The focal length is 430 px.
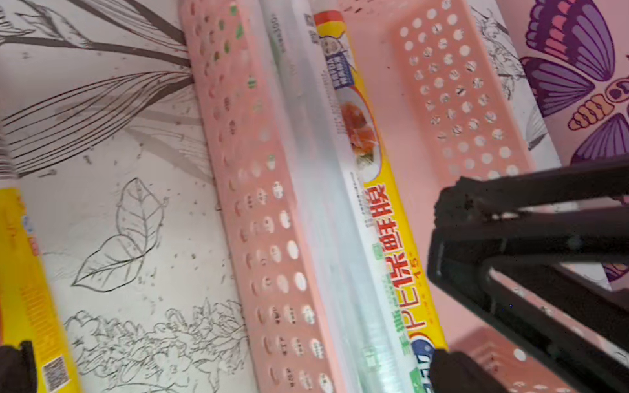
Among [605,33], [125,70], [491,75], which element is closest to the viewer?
[125,70]

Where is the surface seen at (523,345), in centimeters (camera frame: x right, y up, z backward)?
(6.1, -4.0, -15.4)

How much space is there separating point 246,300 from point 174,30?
0.179 m

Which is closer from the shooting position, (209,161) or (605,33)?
(209,161)

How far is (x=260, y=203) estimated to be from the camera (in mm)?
243

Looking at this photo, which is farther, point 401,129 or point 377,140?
point 401,129

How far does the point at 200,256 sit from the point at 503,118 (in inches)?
10.54

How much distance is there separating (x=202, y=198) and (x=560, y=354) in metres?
0.193

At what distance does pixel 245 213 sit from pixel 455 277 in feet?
0.444

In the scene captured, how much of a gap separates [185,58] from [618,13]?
1.854 feet

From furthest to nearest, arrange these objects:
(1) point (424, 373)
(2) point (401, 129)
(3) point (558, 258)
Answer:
1. (2) point (401, 129)
2. (1) point (424, 373)
3. (3) point (558, 258)

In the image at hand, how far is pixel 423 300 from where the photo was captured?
1.058 feet

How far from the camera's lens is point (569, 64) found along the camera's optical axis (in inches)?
25.04

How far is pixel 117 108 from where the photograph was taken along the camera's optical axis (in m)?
0.249

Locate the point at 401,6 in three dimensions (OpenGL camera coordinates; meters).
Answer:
(0.078, 0.167, -0.405)

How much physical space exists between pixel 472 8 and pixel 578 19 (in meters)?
0.139

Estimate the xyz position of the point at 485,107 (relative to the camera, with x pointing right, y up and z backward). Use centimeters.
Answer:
(13.8, 7.3, -39.0)

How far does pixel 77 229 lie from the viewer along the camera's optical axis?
0.222 metres

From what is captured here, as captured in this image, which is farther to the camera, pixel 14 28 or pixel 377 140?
pixel 377 140

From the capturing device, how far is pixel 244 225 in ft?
0.852

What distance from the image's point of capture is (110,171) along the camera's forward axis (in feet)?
0.783

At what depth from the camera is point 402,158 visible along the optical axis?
41.1cm

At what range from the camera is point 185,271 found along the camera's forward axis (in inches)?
10.16
